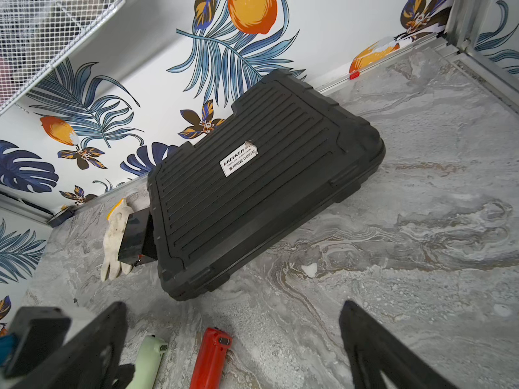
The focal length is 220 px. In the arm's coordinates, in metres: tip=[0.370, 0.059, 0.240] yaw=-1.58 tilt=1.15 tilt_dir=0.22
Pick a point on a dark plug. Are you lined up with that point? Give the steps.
Dark plug: at (224, 341)
Where the gripper would land if lowered vertically: (323, 344)
Error right in the picture ≈ -0.123 m
Error up in the picture ≈ 0.005 m
Picture right, in the arm's axes = (cos(yaw), sin(yaw)) = (cos(-1.58), sin(-1.58)) = (-0.009, -1.000)
Picture up, in the arm's axes = (-sin(yaw), cos(yaw)) = (1.000, -0.009)
Move = error right * picture right + error up * picture up = -0.123 * (-0.009, -1.000) + 0.005 * (1.000, -0.009) = (0.006, 0.123) m
Target = tip + move = (0.370, 0.059) + (0.006, 0.123) = (0.376, 0.182) m
Length of the move = sqrt(0.006^2 + 0.123^2) = 0.123 m
Lined up (within 0.02 m)? 0.123 >= 0.02, so no
